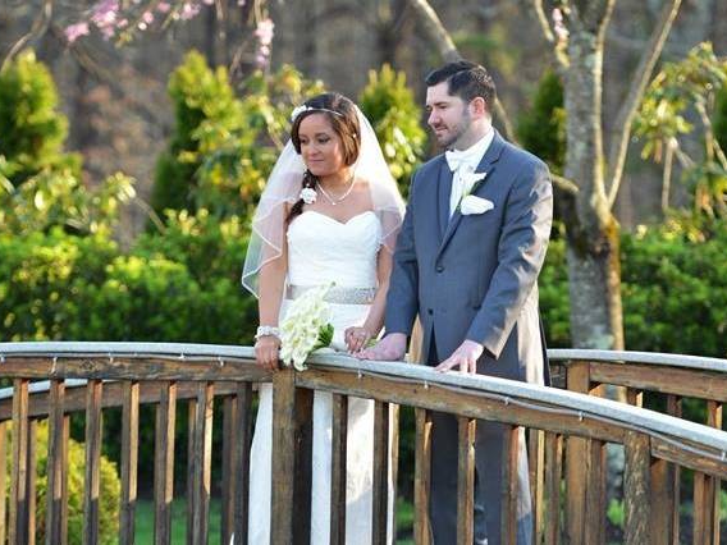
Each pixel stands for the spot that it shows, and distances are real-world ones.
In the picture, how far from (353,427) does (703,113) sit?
6.55 metres

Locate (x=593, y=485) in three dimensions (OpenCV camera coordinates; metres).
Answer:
(0.57, 0.53, 6.40)

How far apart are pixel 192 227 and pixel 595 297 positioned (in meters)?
4.34

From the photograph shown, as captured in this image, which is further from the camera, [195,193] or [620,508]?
[195,193]

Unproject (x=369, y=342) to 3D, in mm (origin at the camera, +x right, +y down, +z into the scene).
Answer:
(18, 218, 8091)

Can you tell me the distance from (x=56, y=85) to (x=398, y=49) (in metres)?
5.24

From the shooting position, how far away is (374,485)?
7.23 meters

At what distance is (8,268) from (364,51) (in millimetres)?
24314

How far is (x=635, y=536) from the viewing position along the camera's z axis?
6.04m

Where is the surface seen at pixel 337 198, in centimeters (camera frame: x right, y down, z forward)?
(-9, -24, 856)

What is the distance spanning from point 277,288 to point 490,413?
2.02 metres

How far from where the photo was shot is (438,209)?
7.66 metres

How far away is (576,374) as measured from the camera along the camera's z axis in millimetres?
8943

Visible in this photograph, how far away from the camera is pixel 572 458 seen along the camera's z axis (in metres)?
7.92

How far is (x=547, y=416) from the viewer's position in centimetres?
637

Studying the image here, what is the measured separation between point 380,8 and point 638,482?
3317 cm

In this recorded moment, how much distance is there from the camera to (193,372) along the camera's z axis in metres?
7.91

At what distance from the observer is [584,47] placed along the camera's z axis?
12.6m

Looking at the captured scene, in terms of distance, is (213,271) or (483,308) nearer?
(483,308)

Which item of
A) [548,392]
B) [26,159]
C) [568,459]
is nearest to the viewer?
[548,392]

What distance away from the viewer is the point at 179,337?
572 inches

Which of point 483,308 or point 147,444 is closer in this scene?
point 483,308

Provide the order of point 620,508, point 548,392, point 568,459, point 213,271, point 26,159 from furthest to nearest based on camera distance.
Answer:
point 26,159 > point 213,271 > point 620,508 > point 568,459 > point 548,392
